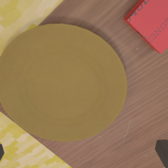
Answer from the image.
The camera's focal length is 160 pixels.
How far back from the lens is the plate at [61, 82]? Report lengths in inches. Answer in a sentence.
The range from the camera to the plate at [61, 82] is 10.1 inches.
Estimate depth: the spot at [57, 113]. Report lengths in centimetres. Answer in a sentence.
Measured from the camera, the spot at [57, 113] is 28.2 centimetres away.
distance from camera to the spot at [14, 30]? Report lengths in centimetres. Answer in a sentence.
The range from the camera to the spot at [14, 30] is 22.9 centimetres.
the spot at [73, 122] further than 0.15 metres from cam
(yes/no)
Yes
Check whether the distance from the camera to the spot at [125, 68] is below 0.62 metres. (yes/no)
Yes
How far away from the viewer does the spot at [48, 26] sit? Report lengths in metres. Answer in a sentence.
Seen from the camera, the spot at [48, 26] lies at a depth of 0.210 metres.
